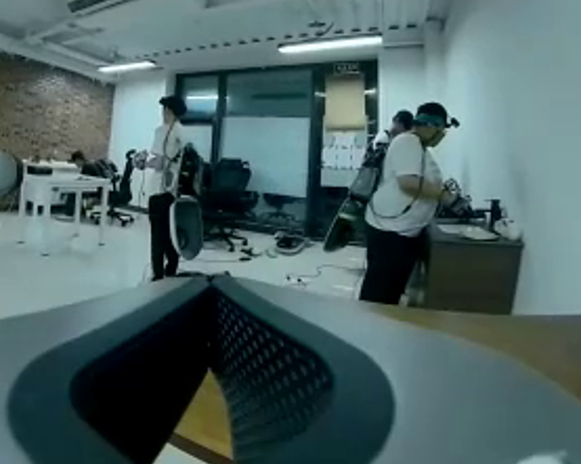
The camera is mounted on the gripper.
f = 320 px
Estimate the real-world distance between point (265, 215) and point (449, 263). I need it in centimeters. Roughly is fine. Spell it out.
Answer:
Three hundred twenty-seven centimetres
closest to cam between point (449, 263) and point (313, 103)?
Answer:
Point (449, 263)
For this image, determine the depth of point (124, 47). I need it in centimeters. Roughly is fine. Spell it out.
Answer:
Three hundred eighty-four centimetres
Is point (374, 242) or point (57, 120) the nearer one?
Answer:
Point (374, 242)
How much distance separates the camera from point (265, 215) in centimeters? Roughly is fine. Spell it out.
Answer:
Four hundred sixty-four centimetres
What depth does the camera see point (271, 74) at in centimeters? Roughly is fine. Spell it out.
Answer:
Four hundred nineteen centimetres
